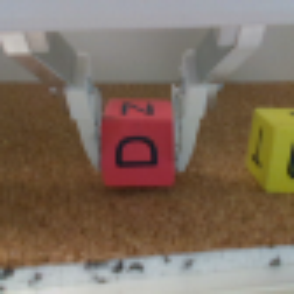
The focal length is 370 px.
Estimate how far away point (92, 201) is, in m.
0.177
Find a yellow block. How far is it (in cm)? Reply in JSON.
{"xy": [271, 159], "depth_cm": 18.1}
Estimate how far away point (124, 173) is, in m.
0.180
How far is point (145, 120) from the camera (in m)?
0.166
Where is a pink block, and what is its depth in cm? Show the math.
Location: (138, 145)
Edges: (103, 141), (173, 141)
Size in the image = 173 - 103 = 70 px
True size ≈ 3.3 cm
Depth = focal length × true size / size in the image = 370 × 3.3 / 70 = 17.4 cm
